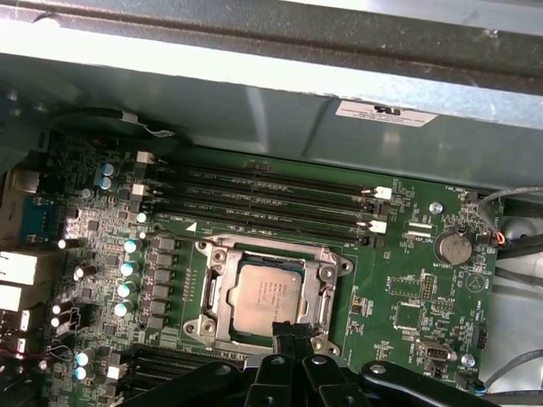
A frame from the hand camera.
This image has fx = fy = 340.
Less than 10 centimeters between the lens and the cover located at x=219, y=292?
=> nope
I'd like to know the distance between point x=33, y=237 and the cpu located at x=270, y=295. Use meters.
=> 0.157 meters
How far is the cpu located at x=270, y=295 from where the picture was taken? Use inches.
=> 8.3 inches
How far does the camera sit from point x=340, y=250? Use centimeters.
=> 21.8 centimeters
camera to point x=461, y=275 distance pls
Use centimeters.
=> 21.6 centimeters
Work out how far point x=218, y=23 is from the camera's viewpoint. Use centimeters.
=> 7.0 centimeters
